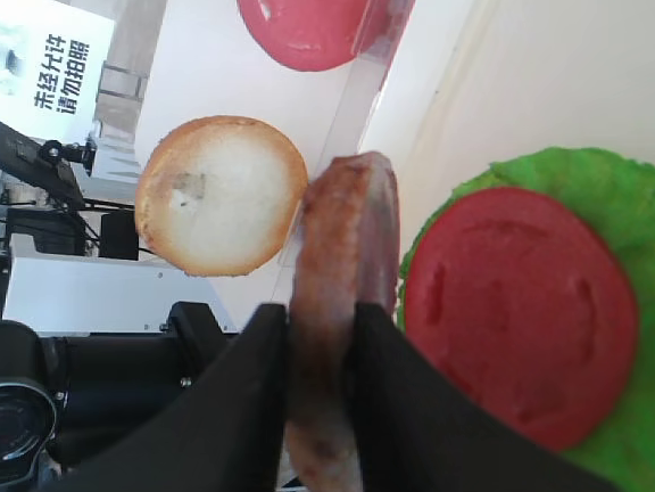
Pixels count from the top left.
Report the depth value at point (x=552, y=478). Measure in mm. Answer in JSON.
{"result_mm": 59}
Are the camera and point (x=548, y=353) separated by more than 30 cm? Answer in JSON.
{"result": false}
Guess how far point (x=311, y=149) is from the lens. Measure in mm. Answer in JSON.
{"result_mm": 345}
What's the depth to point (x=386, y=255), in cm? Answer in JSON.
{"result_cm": 14.4}
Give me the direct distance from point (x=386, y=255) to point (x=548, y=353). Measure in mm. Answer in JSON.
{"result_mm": 61}
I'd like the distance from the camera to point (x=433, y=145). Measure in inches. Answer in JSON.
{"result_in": 9.9}
